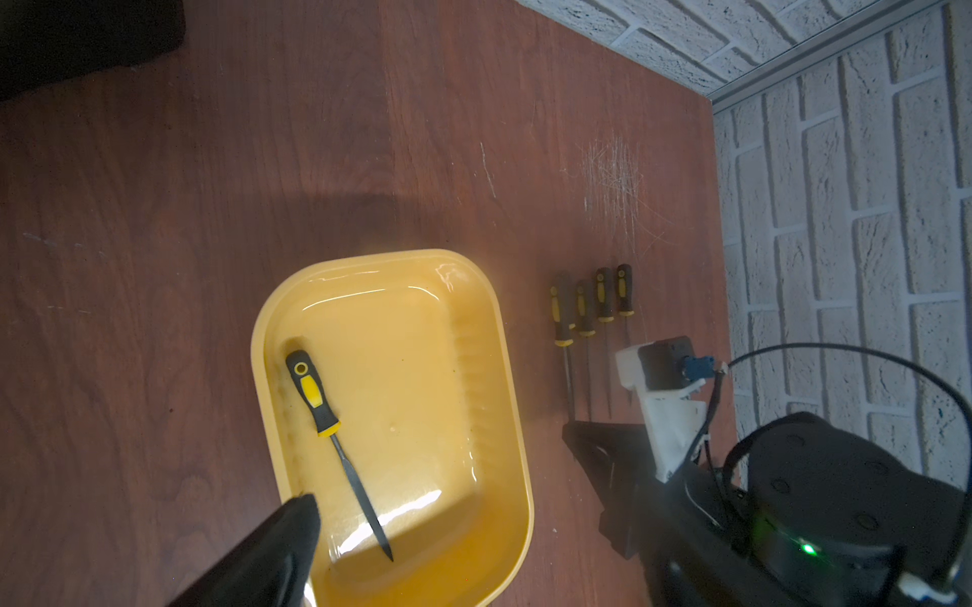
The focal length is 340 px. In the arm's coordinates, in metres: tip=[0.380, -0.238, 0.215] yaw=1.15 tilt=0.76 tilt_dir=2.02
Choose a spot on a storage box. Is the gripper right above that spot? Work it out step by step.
Storage box: pixel (512, 421)
Spot straight below the gripper: (344, 401)
Gap right in the image ≈ 0.116 m
Gap up in the image ≈ -0.017 m
Image right, in the arm's axes = (cos(yaw), sin(yaw)) = (cos(1.15), sin(1.15)) = (0.408, 0.913)
Image up, in the arm's axes = (-sin(yaw), cos(yaw)) = (-0.913, 0.408)
Move = gap right * image right + gap up * image up = 0.116 * (0.408, 0.913) + (-0.017) * (-0.913, 0.408) = (0.063, 0.099) m
Goal = tip + move = (0.380, -0.238) + (0.063, 0.099) = (0.443, -0.139) m
Length of the move = sqrt(0.063^2 + 0.099^2) = 0.117 m
Lined up (within 0.02 m)? 0.117 >= 0.02, so no
